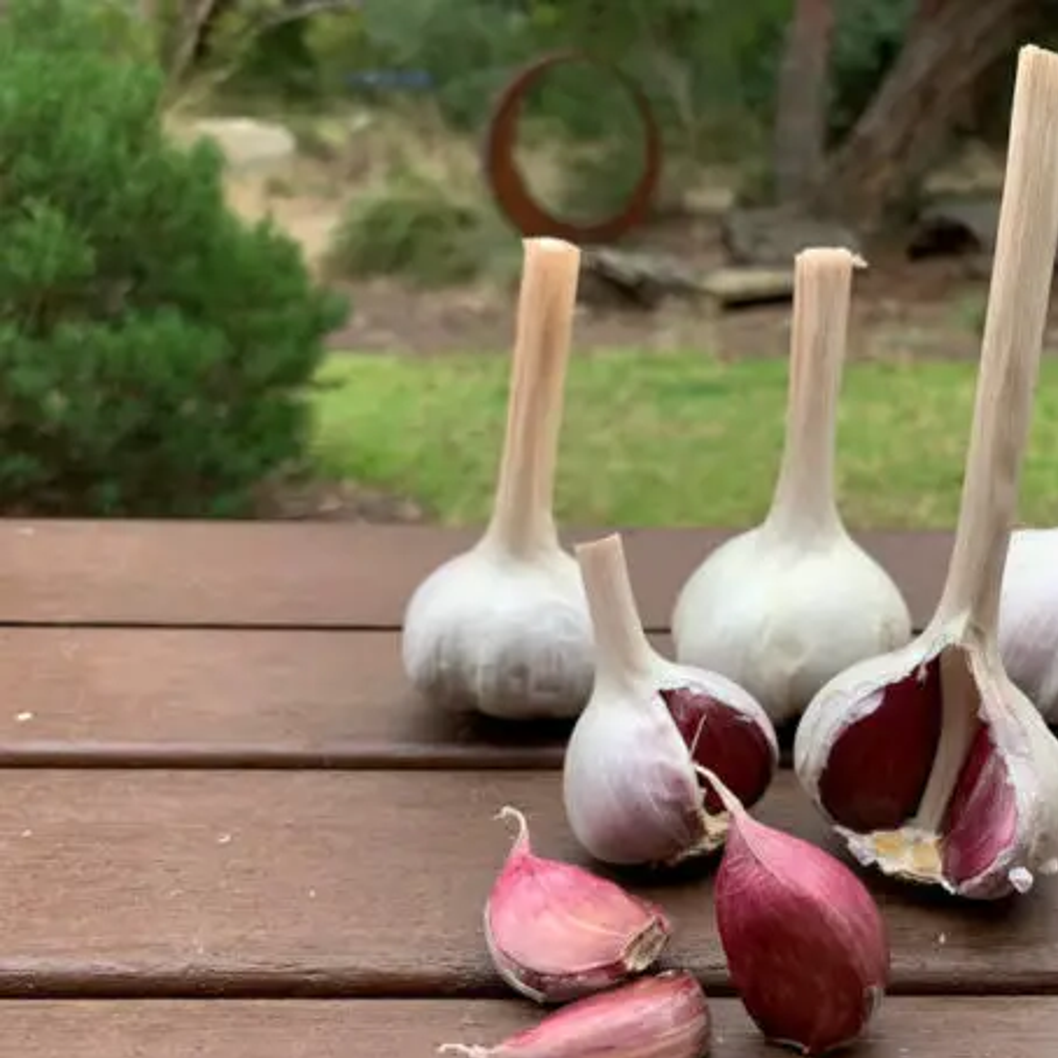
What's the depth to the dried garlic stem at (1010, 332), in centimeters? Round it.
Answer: 54
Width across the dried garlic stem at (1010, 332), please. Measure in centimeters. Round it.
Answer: 1
